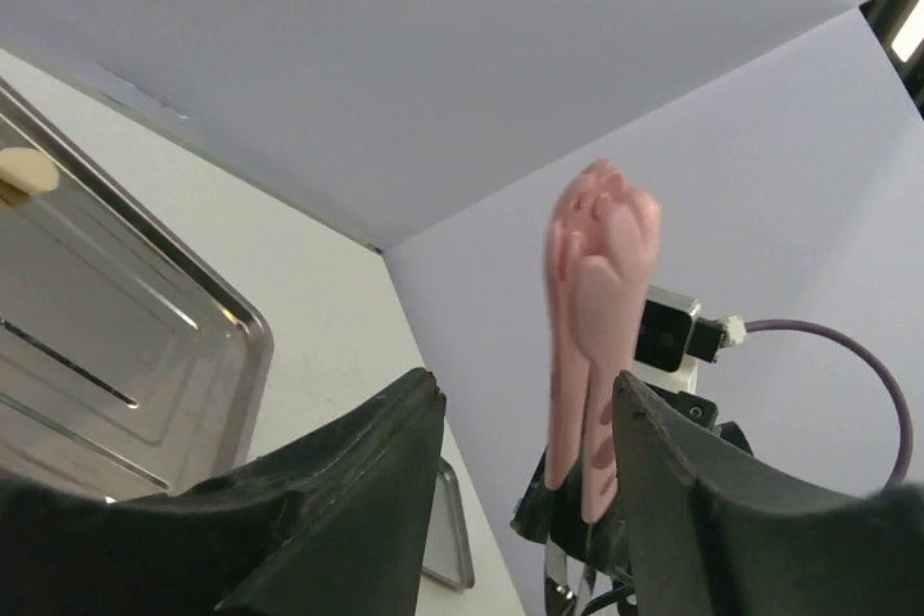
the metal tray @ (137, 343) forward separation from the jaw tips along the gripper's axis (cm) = 16
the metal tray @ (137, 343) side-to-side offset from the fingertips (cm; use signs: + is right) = -30
